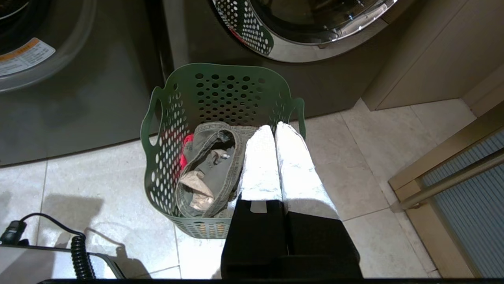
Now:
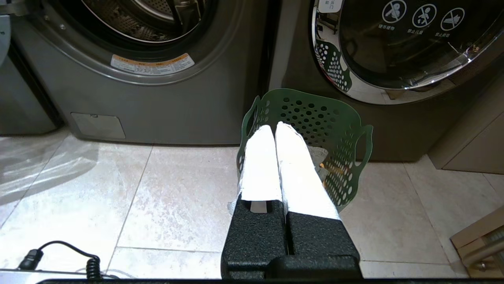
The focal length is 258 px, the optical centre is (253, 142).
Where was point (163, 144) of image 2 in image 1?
[62, 154]
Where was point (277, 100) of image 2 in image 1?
[188, 78]
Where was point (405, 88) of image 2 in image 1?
[333, 40]
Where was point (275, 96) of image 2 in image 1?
[184, 73]
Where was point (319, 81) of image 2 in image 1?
[233, 46]
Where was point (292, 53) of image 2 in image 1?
[189, 17]
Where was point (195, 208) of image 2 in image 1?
[122, 226]
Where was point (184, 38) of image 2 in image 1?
[22, 15]
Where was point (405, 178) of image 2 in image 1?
[344, 128]
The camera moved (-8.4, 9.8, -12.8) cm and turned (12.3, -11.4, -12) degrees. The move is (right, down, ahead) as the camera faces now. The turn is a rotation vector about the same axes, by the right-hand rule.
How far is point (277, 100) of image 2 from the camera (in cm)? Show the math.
Same point in image 1: (188, 78)
Lens distortion: small
Corrected for the turn = (188, 78) rotated by (-12.3, 11.4, 12) degrees = (250, 129)
Disparity in y = 129 - 100 = 29 px
Pixels from centre = 129 - 142 = -13 px
Depth = (focal length * move down - pixels from centre * move ahead) / disparity = (258 * 9.8 - (-13) * (-12.8)) / 29 = (2528.4 - 166.4) / 29 = 2362 / 29 = 81.4 cm
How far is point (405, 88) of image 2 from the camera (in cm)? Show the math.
Same point in image 1: (333, 40)
Lens distortion: small
Corrected for the turn = (333, 40) rotated by (-12.3, 11.4, 12) degrees = (402, 118)
Disparity in y = 118 - 88 = 30 px
Pixels from centre = 118 - 142 = -24 px
Depth = (focal length * move down - pixels from centre * move ahead) / disparity = (258 * 9.8 - (-24) * (-12.8)) / 30 = (2528.4 - 307.2) / 30 = 2221.2 / 30 = 74.0 cm
